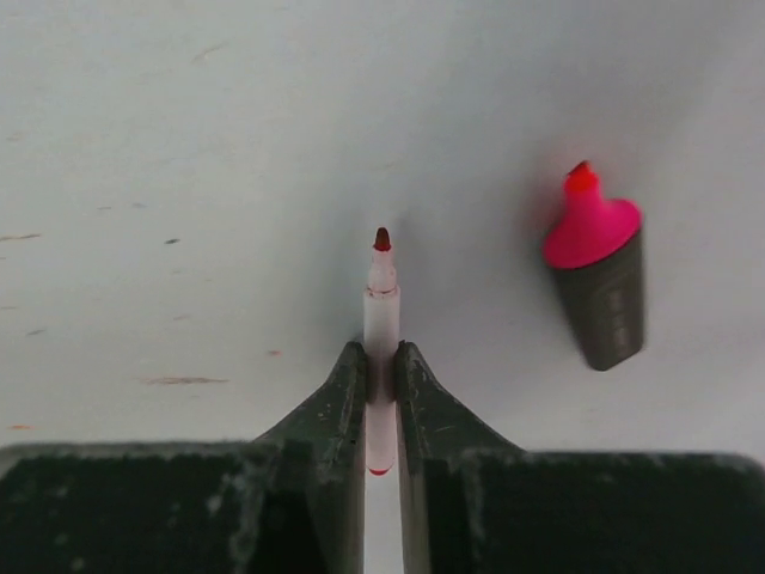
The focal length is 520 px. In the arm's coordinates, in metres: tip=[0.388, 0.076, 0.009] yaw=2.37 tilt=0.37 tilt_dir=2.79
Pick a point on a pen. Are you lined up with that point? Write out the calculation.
Pen: pixel (384, 289)
Spot straight below the gripper: (377, 341)
Offset right in the picture: about -0.001 m
Offset up in the picture: about 0.028 m
Picture right, in the arm's axes = (cos(yaw), sin(yaw)) = (cos(2.37), sin(2.37)) = (-0.717, 0.697)
Picture up, in the arm's axes = (-sin(yaw), cos(yaw)) = (-0.697, -0.717)
Move = offset right * picture right + offset up * picture up = -0.001 * (-0.717, 0.697) + 0.028 * (-0.697, -0.717) = (-0.019, -0.021) m
Target = tip + move = (0.388, 0.076) + (-0.019, -0.021) = (0.369, 0.055) m
Distance to move = sqrt((-0.019)^2 + (-0.021)^2) = 0.028 m
Lined up (within 0.02 m)? 0.028 >= 0.02, so no
